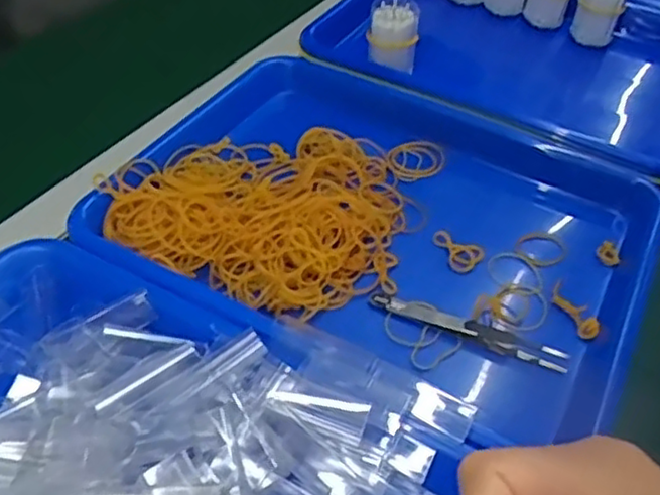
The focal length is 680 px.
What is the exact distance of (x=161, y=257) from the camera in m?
0.405

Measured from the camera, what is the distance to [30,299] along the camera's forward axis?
384mm

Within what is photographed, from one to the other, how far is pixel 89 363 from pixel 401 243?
0.663 feet

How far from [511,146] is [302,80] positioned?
0.175 metres

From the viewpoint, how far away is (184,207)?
1.398 feet

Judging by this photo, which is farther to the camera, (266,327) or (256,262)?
(256,262)

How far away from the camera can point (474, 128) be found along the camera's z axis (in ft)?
1.645

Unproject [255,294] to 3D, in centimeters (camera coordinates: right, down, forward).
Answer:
(-4.4, 2.8, 40.8)

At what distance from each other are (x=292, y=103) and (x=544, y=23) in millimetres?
265

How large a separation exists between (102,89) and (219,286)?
0.656 meters

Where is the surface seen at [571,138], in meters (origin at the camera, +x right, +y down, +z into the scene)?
(0.175, -0.079, 0.482)

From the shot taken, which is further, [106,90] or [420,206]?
[106,90]

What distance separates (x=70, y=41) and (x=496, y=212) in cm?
69.9

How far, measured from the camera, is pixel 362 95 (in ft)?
1.764

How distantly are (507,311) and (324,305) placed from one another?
0.111 metres

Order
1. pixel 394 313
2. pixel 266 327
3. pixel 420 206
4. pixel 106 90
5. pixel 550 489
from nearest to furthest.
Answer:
1. pixel 550 489
2. pixel 266 327
3. pixel 394 313
4. pixel 420 206
5. pixel 106 90

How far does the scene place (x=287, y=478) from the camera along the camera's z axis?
0.315m

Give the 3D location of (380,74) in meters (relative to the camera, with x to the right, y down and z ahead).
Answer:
(0.040, -0.137, 0.528)

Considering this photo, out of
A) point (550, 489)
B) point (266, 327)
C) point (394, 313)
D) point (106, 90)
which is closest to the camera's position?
point (550, 489)

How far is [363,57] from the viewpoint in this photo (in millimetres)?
538

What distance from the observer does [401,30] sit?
51.6 centimetres

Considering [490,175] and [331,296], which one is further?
[490,175]

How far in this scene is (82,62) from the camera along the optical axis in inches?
36.77
